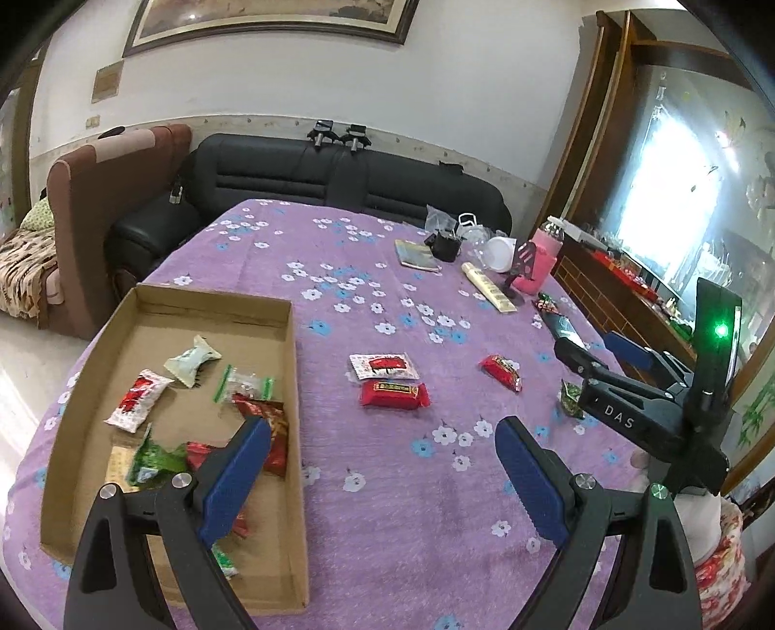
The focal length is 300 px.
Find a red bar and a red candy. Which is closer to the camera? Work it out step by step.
Red bar: at (395, 394), depth ≈ 29.0 cm
Red candy: at (502, 371), depth ≈ 36.7 cm
Comparison: 29.0 < 36.7
Closer: red bar
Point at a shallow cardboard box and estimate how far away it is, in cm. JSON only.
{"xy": [288, 359], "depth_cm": 27.5}
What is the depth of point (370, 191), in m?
1.392
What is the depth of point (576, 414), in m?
0.346
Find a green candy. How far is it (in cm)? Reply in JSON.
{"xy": [572, 400], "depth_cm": 33.4}
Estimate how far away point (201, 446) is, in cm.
18.2
